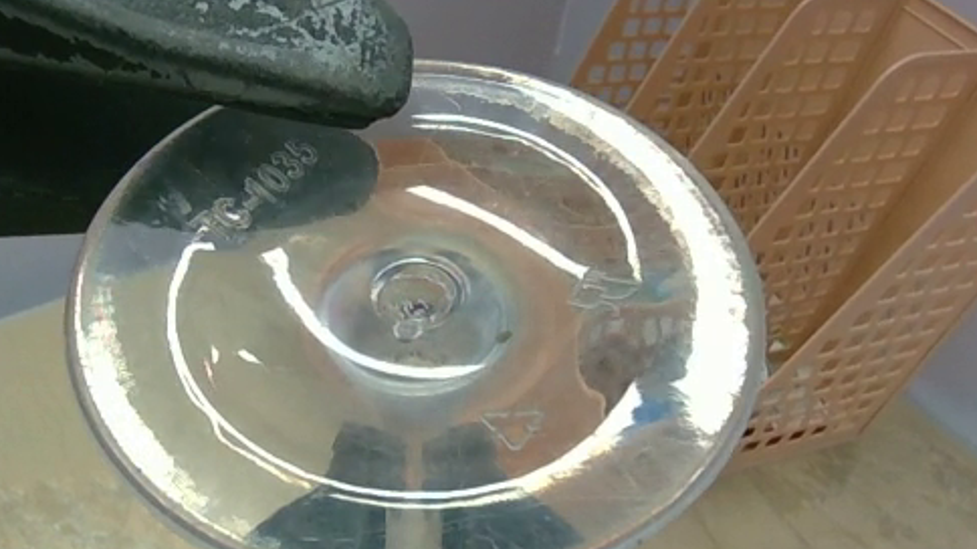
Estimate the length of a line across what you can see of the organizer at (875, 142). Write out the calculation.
Real size ≈ 34.2 cm
Opposite edges: (582, 63), (963, 314)
Size in pixels = √((963 - 582)² + (314 - 63)²) = 456 px
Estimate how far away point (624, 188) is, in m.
0.102
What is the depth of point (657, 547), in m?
0.517
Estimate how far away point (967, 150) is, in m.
0.476
